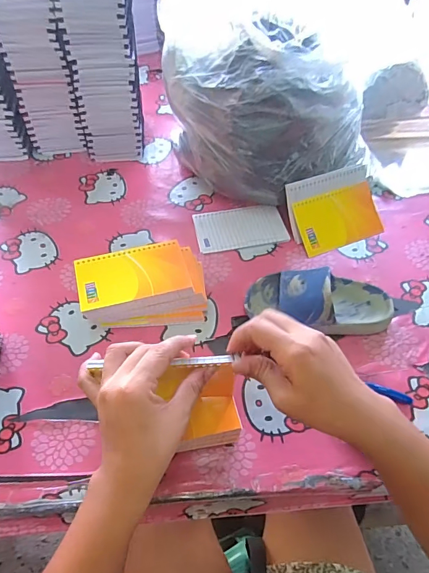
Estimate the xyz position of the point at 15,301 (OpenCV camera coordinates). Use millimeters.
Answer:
(-267, 22, 506)

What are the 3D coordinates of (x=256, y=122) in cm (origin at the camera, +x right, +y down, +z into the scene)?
(5.3, -20.5, 52.9)

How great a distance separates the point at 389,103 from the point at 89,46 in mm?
495

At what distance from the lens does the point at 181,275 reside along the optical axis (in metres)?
0.471

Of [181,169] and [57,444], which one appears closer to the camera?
[57,444]

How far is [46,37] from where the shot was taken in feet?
1.938

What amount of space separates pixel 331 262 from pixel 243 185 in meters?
0.166

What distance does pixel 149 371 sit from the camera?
0.279 meters

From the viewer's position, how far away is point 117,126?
0.663 m

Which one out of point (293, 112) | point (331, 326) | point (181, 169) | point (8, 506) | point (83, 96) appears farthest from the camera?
point (181, 169)

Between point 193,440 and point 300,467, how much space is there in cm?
11.8

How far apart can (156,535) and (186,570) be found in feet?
0.189

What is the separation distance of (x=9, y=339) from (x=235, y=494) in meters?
0.330

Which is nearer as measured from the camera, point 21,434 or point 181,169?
point 21,434

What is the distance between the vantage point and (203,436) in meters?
0.357

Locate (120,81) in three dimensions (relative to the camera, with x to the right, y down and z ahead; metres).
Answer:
(-0.143, -0.300, 0.618)

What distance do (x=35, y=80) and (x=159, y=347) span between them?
1.796 feet

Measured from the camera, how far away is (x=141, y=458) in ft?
0.859

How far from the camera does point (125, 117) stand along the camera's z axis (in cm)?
65.5

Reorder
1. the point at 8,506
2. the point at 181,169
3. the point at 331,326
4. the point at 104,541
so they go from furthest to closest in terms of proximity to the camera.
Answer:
the point at 181,169
the point at 331,326
the point at 8,506
the point at 104,541

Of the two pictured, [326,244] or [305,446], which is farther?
[326,244]

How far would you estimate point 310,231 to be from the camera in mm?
572

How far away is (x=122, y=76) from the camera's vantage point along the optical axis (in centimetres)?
61.3
